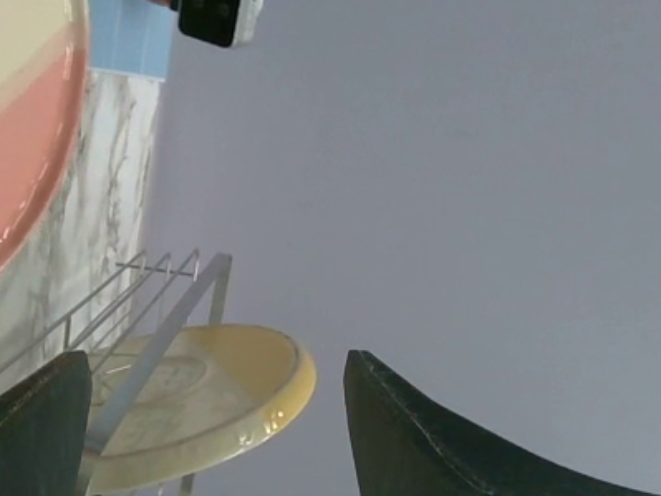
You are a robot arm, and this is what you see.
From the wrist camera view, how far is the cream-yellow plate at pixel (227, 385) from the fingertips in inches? about 9.8 inches
